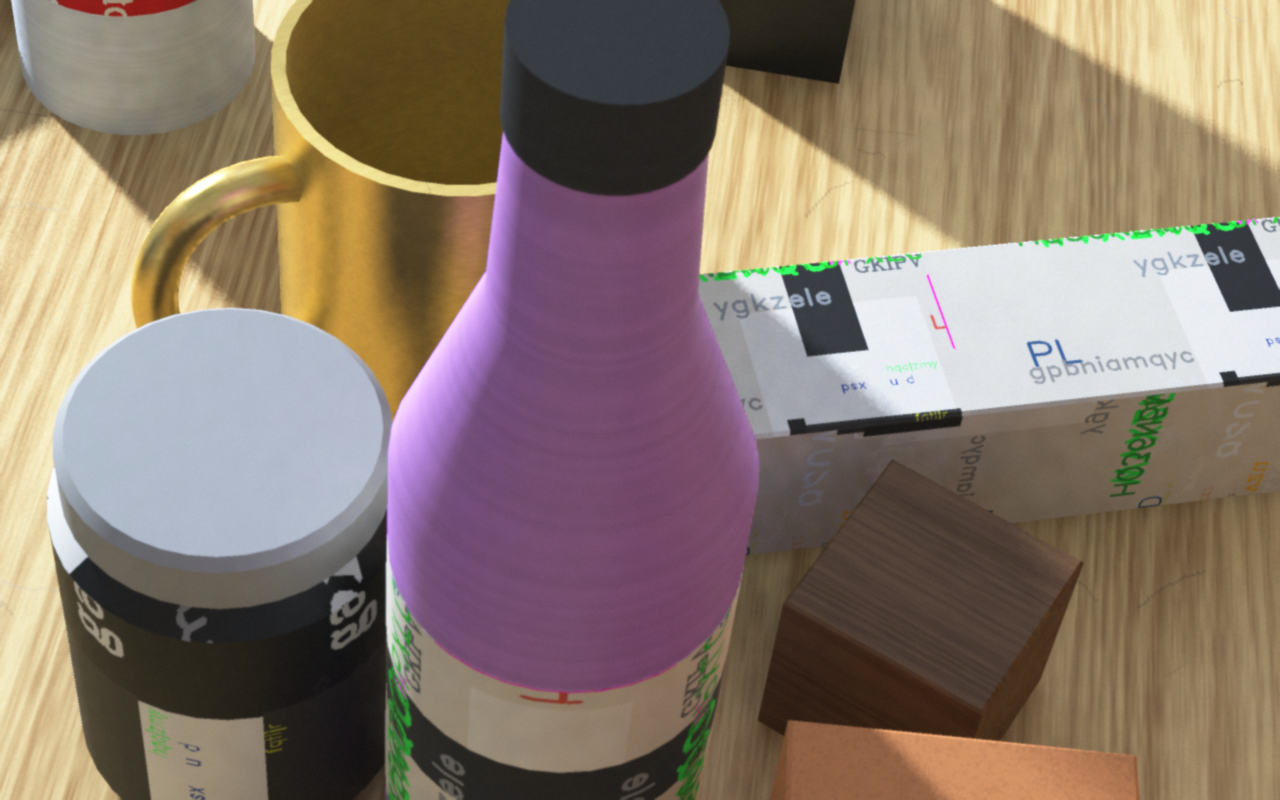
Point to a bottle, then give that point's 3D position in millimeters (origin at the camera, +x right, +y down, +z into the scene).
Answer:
(575, 440), at (-10, 6, 373)

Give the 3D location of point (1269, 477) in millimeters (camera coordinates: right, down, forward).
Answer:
(146, 18, 587)

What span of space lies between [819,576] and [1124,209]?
184mm

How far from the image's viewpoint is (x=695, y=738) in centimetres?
44.2

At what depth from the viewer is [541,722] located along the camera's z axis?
414 millimetres

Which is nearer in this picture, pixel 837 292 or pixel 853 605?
pixel 853 605

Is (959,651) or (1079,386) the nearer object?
(959,651)

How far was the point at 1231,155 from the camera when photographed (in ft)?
2.18

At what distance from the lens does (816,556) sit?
57.1cm

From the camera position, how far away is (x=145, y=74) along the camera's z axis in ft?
2.04

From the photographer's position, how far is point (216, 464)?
452 millimetres

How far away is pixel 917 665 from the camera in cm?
49.9

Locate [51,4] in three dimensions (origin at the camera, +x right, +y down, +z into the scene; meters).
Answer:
(-0.142, -0.095, 0.608)

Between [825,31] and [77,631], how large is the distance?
275 millimetres

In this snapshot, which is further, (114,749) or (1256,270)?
(1256,270)

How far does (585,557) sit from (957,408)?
179 millimetres

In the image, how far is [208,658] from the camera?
0.46 metres

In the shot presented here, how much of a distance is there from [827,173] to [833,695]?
6.93 inches
